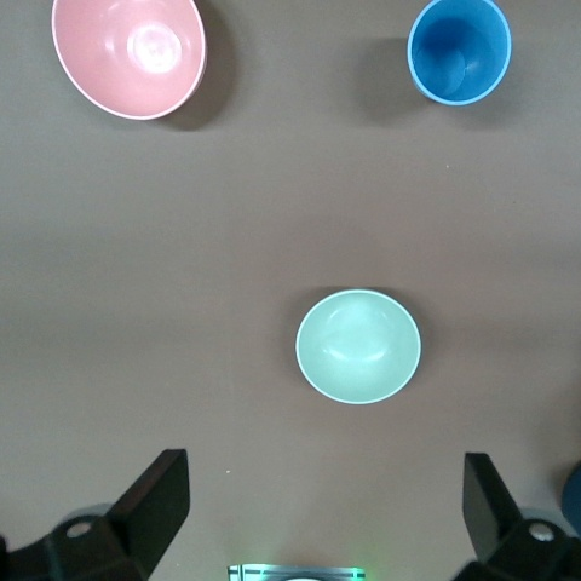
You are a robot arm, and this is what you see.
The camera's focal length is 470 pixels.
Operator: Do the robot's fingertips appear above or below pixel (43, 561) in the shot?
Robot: above
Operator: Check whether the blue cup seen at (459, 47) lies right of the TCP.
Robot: yes
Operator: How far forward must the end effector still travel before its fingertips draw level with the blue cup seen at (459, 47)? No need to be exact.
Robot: around 0.33 m
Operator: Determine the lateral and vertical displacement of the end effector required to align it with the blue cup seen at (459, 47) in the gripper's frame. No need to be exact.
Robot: 0.11 m right; 0.27 m up
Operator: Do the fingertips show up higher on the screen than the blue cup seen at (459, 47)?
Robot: no
